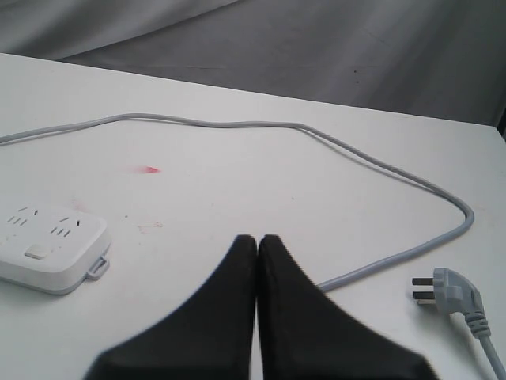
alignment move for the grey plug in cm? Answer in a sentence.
Depth aside, aligning with the grey plug needs a move of 14.9 centimeters to the right and 11.4 centimeters down.
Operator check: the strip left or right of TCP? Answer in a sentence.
To reach the strip, the hand has to go left.
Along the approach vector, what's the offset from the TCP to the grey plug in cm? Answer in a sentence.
The approach-axis offset between the TCP and the grey plug is 14.7 centimeters.
